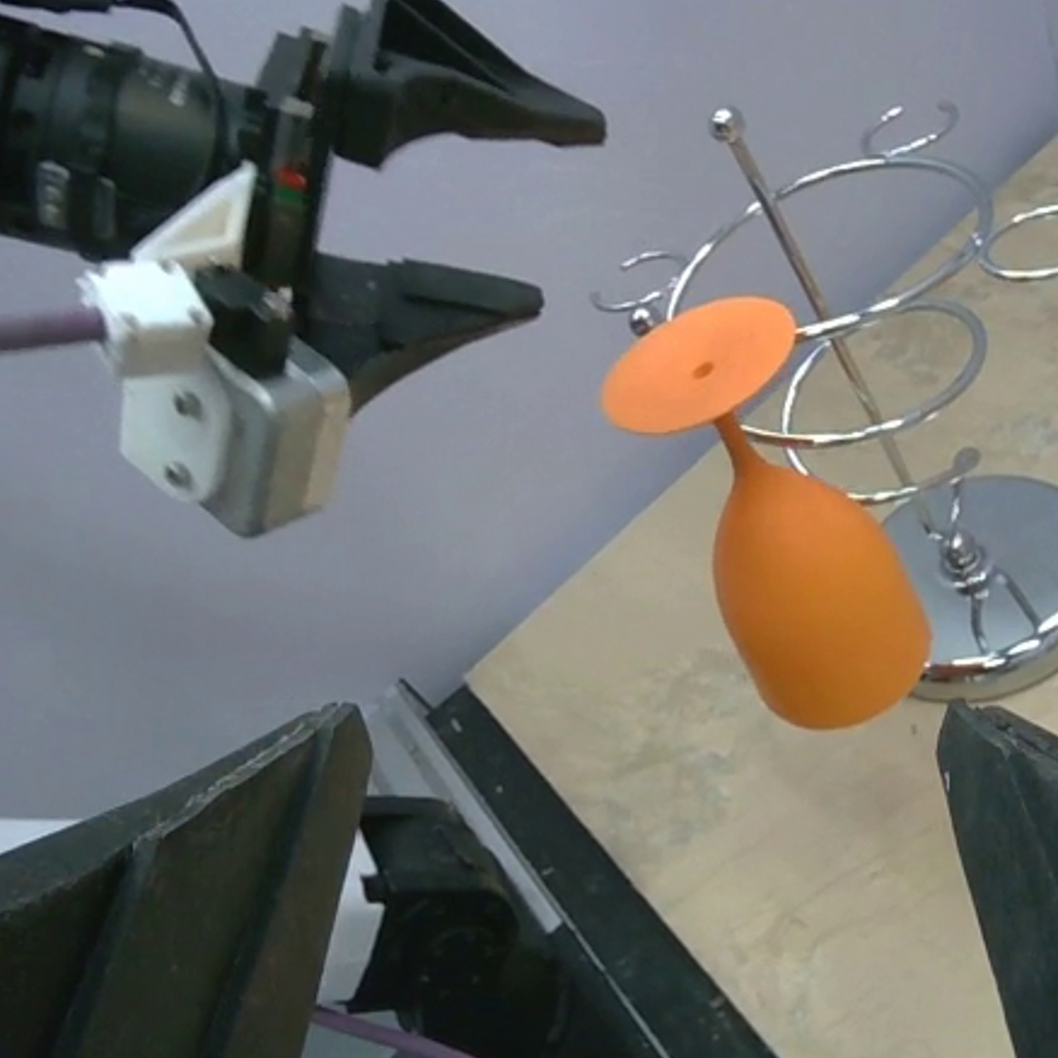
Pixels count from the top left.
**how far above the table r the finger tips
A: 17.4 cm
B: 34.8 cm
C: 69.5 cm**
B

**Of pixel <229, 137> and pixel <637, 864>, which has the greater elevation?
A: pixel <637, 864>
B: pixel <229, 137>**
B

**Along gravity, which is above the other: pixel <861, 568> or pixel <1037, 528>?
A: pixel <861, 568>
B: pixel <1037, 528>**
A

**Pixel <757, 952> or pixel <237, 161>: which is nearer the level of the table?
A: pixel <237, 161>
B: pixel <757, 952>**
B

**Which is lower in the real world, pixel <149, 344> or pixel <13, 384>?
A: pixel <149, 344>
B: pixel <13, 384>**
B

